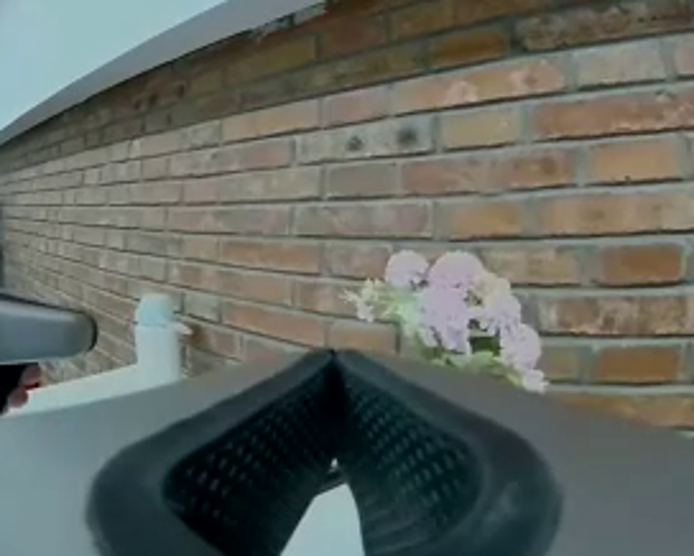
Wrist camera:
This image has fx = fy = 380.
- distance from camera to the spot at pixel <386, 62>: 19.3 in.
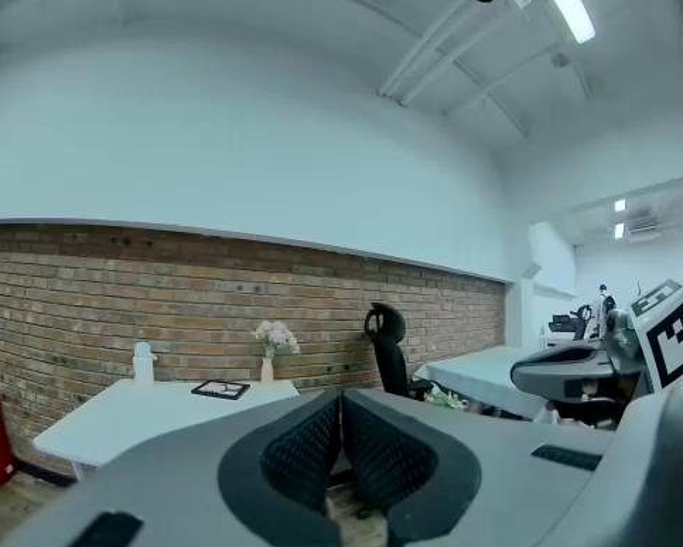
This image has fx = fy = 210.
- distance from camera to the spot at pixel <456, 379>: 41.1 in.
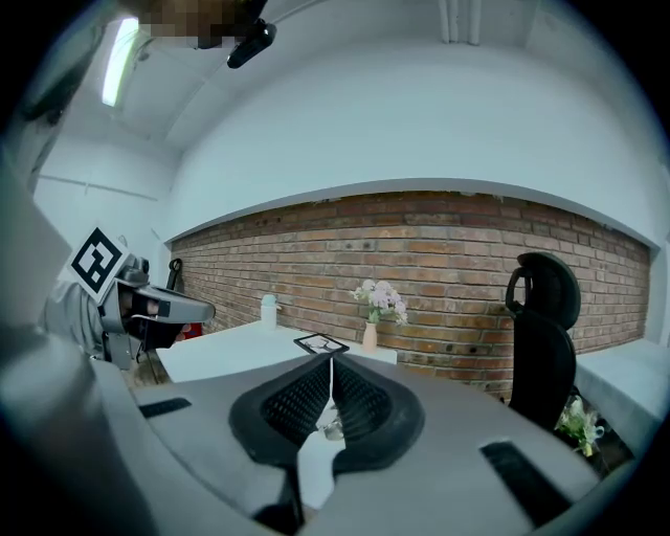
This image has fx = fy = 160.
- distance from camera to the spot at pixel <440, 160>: 17.2 in.
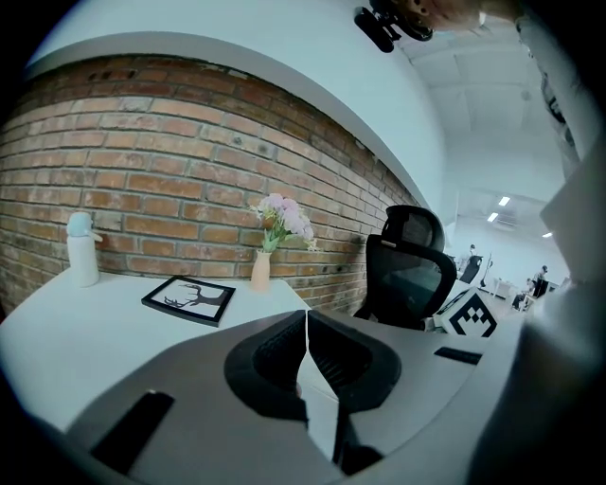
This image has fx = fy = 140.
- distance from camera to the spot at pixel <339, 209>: 25.2 in.
